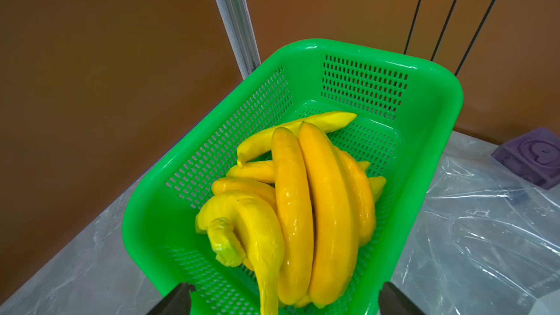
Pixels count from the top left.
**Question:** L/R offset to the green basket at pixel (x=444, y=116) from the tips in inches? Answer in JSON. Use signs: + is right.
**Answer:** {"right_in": 6.7}

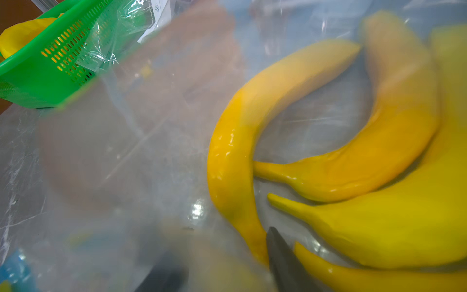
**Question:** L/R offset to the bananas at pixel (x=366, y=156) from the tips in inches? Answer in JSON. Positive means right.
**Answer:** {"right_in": 3.2}

